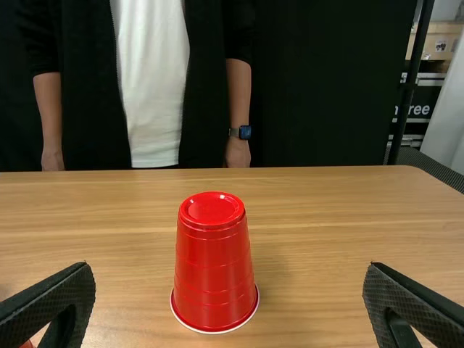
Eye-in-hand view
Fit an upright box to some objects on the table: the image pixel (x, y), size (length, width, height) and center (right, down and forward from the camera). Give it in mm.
- red plastic cup: [214, 291]; [71, 70, 115]; [-17, 90, 274] mm

